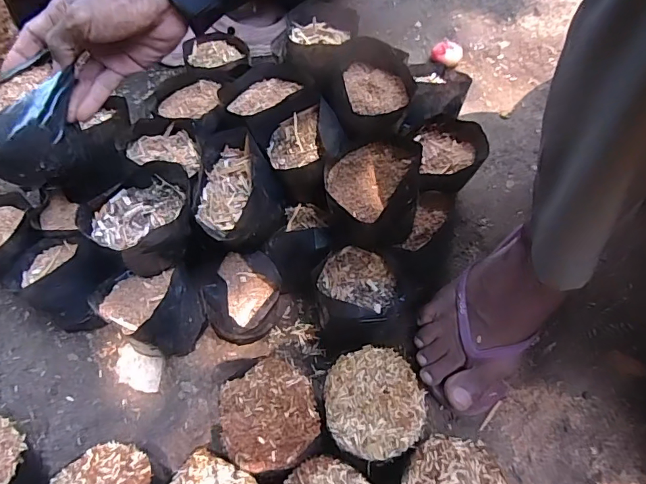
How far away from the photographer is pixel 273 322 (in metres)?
0.551

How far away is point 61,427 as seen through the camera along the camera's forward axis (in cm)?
49.2

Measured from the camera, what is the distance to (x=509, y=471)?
1.567ft

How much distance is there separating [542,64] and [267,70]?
437 mm

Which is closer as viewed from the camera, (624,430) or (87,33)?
(87,33)

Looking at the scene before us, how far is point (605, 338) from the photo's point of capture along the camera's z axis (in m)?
0.542

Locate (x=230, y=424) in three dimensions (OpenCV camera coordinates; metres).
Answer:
(-0.081, 0.159, 0.394)

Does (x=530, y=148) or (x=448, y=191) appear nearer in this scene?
(x=448, y=191)

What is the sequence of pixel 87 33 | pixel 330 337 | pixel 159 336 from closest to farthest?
1. pixel 87 33
2. pixel 159 336
3. pixel 330 337

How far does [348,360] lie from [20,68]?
38.0cm

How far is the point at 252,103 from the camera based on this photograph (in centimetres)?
53.3

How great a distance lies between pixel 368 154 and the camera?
476mm

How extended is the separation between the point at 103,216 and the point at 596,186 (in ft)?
1.336

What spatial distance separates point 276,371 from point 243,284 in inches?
4.54

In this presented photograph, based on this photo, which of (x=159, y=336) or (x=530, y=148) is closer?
(x=159, y=336)

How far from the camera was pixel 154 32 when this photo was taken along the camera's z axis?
0.373 meters

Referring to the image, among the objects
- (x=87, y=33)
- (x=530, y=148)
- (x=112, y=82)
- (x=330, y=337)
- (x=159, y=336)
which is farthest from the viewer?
(x=530, y=148)

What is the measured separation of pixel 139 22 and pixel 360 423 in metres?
0.375

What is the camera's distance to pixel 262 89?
21.52 inches

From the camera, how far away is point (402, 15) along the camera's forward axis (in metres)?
0.809

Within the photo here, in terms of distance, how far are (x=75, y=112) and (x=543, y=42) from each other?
692 mm

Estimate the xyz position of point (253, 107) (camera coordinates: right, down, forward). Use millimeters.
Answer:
(-82, -157, 532)

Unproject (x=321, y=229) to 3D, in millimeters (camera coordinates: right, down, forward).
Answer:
(-3, -14, 511)
